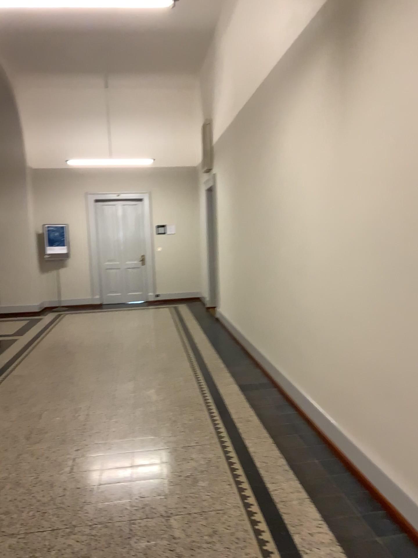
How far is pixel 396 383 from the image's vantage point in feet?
7.86

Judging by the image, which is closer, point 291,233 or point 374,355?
point 374,355

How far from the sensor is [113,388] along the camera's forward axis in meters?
4.55

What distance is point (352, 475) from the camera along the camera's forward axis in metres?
2.78

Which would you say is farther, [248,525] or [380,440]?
[380,440]

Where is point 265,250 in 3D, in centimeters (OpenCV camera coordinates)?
(61, -23, 491)

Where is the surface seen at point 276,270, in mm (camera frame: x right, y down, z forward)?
(667, -25, 4523)

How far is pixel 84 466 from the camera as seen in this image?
3.05 meters

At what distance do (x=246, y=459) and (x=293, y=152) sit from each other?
2412mm

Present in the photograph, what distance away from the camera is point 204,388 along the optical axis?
14.7 ft

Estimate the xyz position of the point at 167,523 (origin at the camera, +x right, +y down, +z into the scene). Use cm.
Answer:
(-21, 131, 244)

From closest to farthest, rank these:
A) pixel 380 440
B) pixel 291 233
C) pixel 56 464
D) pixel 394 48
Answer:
pixel 394 48
pixel 380 440
pixel 56 464
pixel 291 233

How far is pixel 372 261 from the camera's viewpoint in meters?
2.59

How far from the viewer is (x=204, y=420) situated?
373cm

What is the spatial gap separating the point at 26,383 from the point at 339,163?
12.4 ft

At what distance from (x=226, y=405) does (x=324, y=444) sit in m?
1.05

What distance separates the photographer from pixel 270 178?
4656mm

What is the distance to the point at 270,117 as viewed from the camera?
4.53m

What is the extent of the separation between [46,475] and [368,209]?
101 inches

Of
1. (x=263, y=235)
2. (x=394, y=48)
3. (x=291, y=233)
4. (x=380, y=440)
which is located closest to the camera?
(x=394, y=48)

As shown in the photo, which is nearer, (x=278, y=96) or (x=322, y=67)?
(x=322, y=67)

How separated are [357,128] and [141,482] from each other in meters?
2.47

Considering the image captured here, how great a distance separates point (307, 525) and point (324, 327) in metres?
1.37
